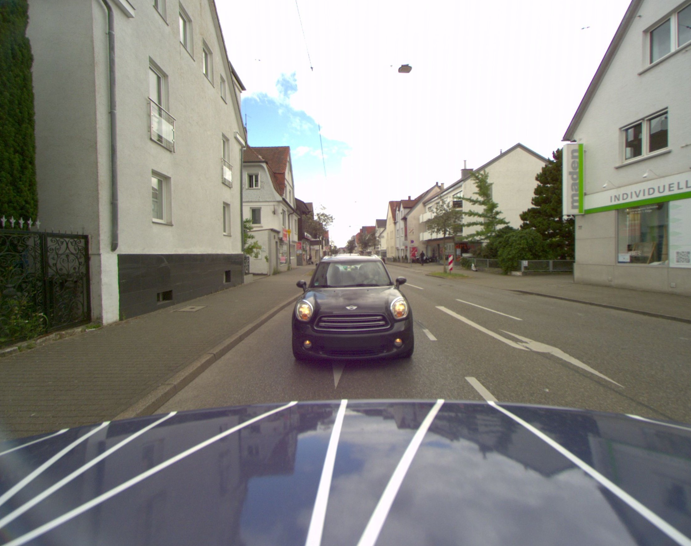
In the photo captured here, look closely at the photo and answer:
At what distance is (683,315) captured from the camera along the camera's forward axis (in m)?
7.26

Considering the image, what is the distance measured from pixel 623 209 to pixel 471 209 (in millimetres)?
19886

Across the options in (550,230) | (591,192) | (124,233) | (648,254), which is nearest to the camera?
(124,233)

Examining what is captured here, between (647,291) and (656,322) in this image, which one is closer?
(656,322)

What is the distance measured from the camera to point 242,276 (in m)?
14.3

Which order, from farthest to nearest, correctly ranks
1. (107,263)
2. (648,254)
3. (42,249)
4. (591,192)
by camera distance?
(591,192), (648,254), (107,263), (42,249)

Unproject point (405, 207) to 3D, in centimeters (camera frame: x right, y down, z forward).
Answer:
(994, -1093, 4688)

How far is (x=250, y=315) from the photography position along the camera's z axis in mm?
7809

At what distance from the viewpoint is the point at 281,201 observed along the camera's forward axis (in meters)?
22.9

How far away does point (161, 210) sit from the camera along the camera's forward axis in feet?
26.2

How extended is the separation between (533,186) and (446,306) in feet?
92.8

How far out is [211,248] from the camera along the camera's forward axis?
10852mm

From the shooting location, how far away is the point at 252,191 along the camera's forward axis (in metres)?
23.0

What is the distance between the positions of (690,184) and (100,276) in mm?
16055

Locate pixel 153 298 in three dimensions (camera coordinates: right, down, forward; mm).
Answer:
(-4998, 637, 7447)

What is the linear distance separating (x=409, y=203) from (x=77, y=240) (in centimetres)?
4634

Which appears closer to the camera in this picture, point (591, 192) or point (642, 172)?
point (642, 172)

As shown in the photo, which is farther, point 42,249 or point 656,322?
point 656,322

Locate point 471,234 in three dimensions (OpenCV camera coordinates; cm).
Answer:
(1341, -412, 3014)

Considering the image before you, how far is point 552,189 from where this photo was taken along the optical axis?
1729cm

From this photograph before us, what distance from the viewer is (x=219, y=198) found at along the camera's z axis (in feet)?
37.5

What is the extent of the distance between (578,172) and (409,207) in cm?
3531

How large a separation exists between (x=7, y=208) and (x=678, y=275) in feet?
54.3
